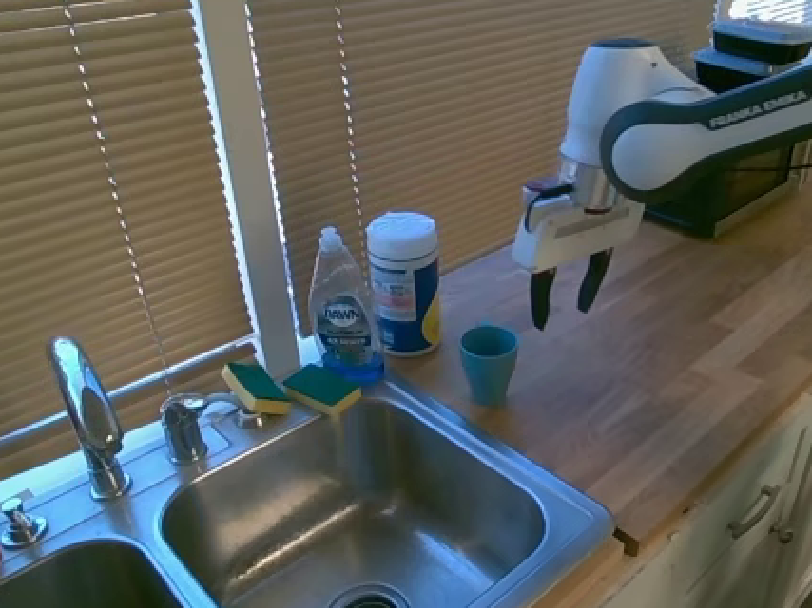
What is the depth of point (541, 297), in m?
0.936
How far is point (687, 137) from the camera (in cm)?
70.2
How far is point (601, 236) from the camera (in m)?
0.936
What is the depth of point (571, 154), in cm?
85.6
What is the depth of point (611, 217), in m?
0.935
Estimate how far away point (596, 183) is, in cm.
85.5
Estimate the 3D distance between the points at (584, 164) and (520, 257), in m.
0.127
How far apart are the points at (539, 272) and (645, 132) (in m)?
0.251
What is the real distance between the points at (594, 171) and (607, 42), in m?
0.136
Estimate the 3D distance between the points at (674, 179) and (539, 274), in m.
0.241
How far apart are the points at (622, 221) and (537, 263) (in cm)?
15.0
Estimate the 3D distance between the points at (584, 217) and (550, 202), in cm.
6.0
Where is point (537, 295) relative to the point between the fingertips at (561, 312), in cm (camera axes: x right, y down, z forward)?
-3.7, -2.1, -5.3
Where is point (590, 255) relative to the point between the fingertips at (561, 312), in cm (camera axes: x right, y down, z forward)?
3.6, -7.3, -0.9
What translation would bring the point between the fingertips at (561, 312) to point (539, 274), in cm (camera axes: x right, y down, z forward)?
-3.7, -4.6, -7.4
